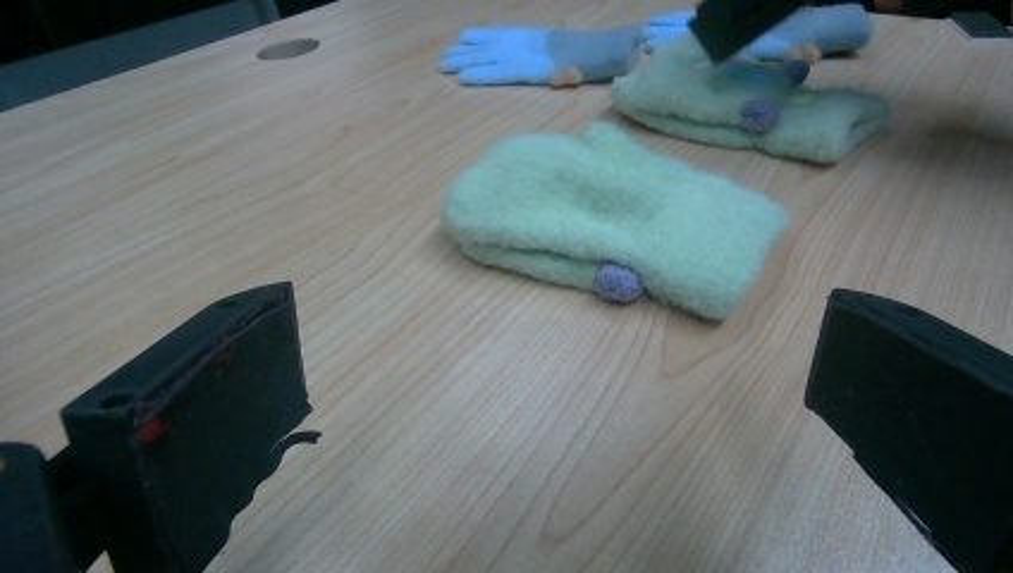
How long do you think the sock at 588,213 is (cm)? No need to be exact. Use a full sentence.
The maximum extent of the sock at 588,213 is roughly 11 cm.
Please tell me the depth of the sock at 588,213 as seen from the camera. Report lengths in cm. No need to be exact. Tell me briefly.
The depth of the sock at 588,213 is 18 cm.
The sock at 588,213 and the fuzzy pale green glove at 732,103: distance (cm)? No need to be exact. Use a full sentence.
Going straight from the sock at 588,213 to the fuzzy pale green glove at 732,103 covers 11 cm.
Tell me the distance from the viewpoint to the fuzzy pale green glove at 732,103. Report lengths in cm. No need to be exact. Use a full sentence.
The camera sees the fuzzy pale green glove at 732,103 at a depth of 24 cm.
